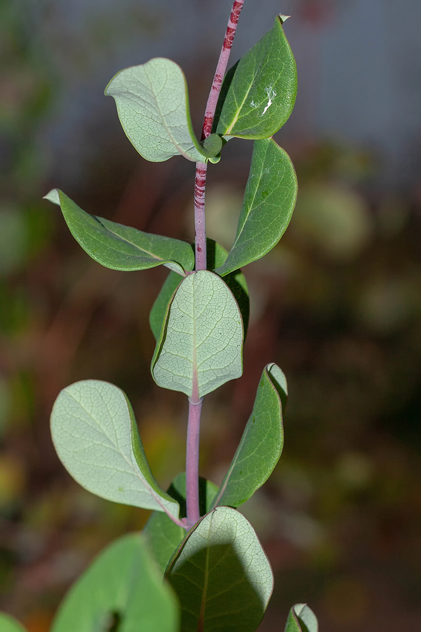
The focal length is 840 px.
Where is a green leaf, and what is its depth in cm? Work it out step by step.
Position in the image: (121, 240)
Endpoints: (44, 198), (192, 268)
Size in the image = sqrt((192 - 44)^2 + (268 - 198)^2) = 164 px
Actual size ≈ 4.1 cm
Depth = focal length * actual size / size in the image = 840 * 4.1 / 164 = 21.0 cm
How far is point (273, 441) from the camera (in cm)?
20.4
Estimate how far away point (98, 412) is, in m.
0.22
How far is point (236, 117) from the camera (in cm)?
20.2
